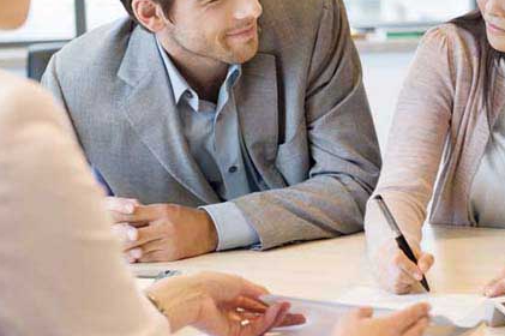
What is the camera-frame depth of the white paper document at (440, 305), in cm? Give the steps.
Edges: (342, 300), (493, 313)
Physical size across the line of sight ≈ 20.5 cm
Size in pixels = √((493 − 342)² + (313 − 300)²) = 152 px
Focal length ≈ 1100 px
Depth = focal length × physical size / size in pixels = 1100 × 20.5 / 152 = 148.4 cm
